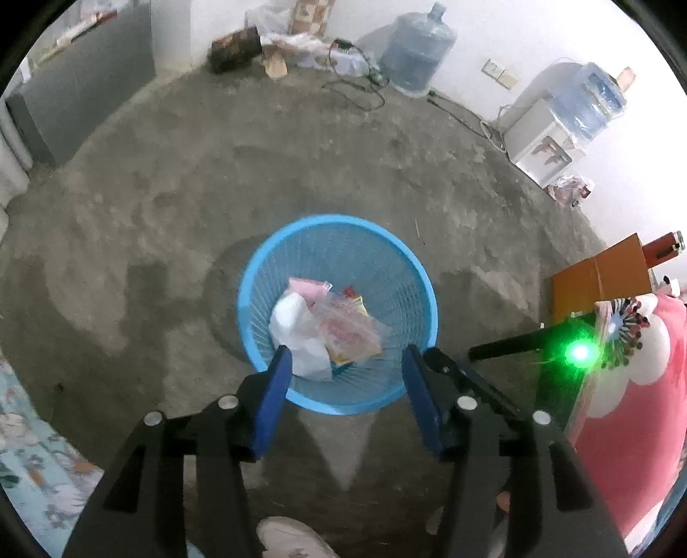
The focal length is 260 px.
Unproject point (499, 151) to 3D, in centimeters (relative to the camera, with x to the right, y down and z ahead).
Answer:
(70.1, -61.1, 90.7)

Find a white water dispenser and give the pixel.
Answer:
(541, 137)

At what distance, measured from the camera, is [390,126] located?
72.5 cm

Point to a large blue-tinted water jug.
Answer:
(416,53)

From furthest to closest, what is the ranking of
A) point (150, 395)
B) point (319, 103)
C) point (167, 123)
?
point (319, 103)
point (167, 123)
point (150, 395)

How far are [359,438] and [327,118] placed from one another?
817 millimetres

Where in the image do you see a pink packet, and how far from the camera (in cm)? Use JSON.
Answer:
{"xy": [307, 288], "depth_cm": 42.7}

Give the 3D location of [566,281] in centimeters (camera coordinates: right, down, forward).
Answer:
(79.9, -2.7, 69.3)

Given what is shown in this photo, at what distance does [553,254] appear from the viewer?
798 mm

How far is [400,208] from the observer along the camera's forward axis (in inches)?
24.36

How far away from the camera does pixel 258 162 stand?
1.830 feet

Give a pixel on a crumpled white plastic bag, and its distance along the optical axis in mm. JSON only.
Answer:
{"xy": [300, 338], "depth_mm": 401}

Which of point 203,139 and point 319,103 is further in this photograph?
point 319,103

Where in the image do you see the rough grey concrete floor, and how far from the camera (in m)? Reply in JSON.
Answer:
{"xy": [172, 224], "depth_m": 0.463}

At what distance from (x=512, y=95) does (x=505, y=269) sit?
2.942 feet

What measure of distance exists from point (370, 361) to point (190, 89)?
978 mm

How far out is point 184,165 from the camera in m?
0.508

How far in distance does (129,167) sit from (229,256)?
0.421 metres

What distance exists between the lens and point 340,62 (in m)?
0.725

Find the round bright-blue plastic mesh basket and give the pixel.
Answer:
(300, 258)

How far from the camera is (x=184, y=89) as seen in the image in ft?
1.920

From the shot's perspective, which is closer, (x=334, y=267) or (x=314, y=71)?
(x=334, y=267)

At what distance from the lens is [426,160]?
71.1 cm
